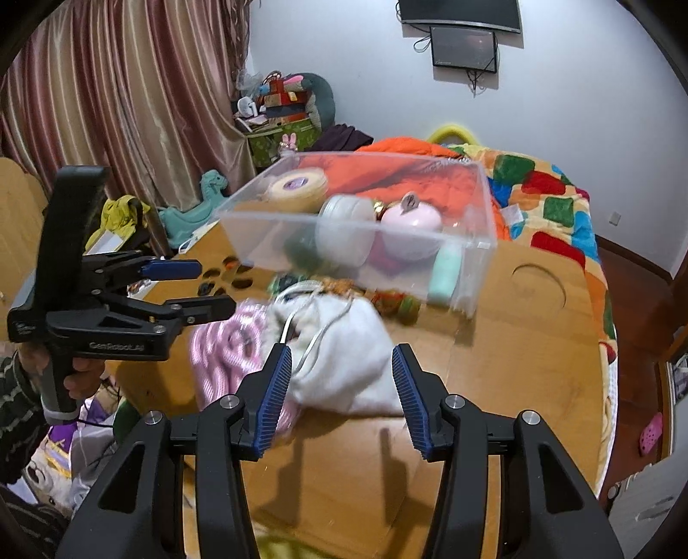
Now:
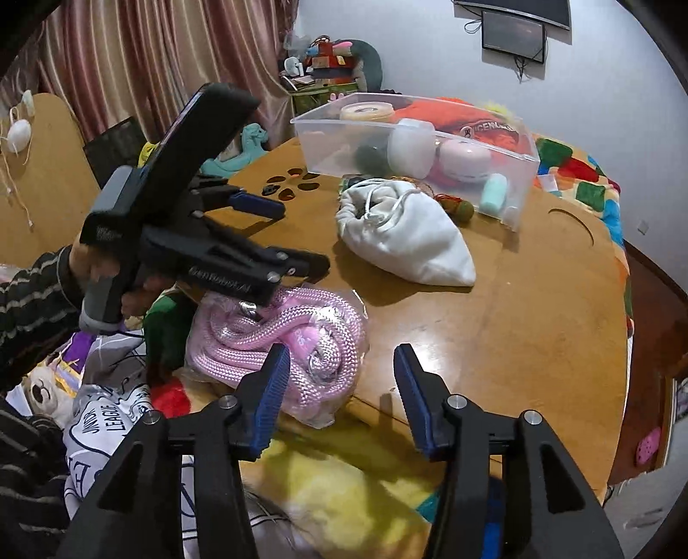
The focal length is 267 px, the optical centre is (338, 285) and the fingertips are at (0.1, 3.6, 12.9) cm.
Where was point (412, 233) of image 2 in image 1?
[331, 377]
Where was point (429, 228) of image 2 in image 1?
[352, 366]
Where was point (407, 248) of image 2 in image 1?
[327, 392]
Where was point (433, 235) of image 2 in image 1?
[357, 373]
